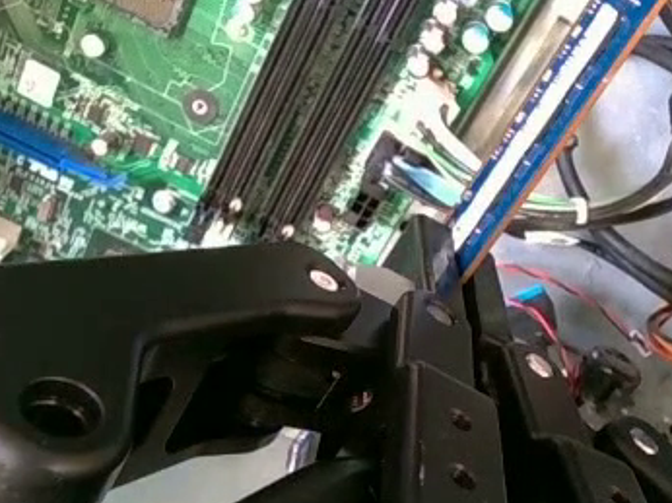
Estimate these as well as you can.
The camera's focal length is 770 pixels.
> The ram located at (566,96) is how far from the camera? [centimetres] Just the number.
13.6
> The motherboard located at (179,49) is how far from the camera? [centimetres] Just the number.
26.4
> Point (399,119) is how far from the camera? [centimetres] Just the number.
25.7
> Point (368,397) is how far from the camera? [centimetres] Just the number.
10.6
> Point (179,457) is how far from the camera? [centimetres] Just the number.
10.1
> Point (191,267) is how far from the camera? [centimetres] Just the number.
9.9
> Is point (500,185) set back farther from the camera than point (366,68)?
No.
